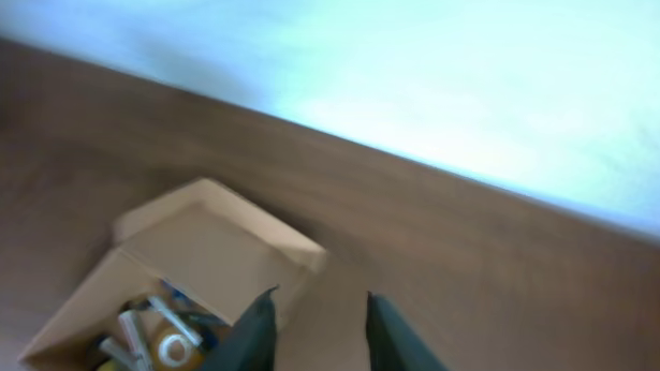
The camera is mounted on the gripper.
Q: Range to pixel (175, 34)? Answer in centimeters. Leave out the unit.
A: 46.7
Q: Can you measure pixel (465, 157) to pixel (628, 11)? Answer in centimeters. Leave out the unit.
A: 25.8
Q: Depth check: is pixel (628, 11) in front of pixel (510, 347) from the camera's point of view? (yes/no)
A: yes
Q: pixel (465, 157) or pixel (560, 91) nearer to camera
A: pixel (560, 91)
